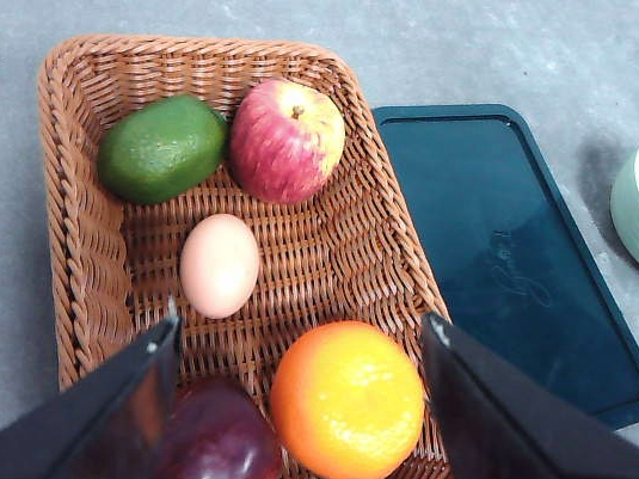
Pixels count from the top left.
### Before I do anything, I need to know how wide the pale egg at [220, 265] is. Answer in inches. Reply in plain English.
The estimated width of the pale egg at [220, 265] is 1.7 inches.

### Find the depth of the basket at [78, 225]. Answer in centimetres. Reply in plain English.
The range from the camera to the basket at [78, 225] is 26.8 centimetres.

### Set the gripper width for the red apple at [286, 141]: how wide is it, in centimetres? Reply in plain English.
The width of the red apple at [286, 141] is 6.8 centimetres.

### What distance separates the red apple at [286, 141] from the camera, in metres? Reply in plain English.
The estimated depth of the red apple at [286, 141] from the camera is 0.312 metres.

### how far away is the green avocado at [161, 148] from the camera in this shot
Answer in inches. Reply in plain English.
From the viewpoint of this photo, the green avocado at [161, 148] is 11.9 inches away.

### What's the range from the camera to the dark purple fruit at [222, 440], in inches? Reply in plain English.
From the lens, the dark purple fruit at [222, 440] is about 9.1 inches away.

